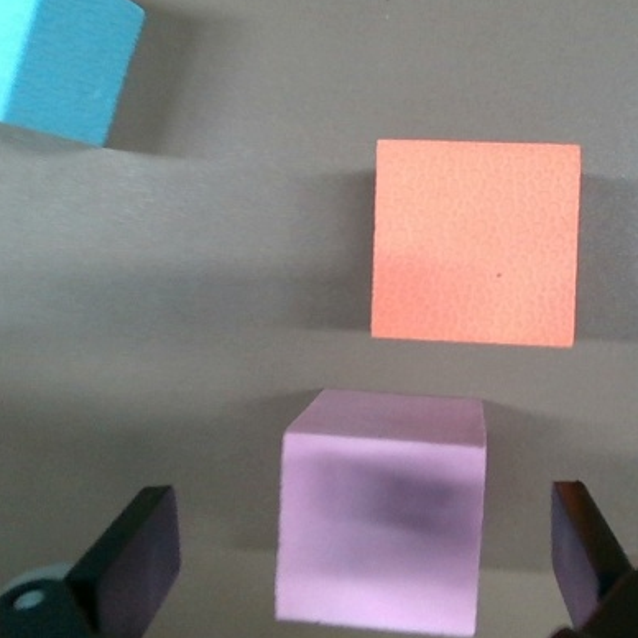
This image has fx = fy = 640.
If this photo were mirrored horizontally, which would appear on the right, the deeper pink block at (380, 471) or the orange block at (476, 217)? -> the deeper pink block
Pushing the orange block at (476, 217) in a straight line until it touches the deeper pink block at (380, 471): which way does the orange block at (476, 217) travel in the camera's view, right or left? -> left
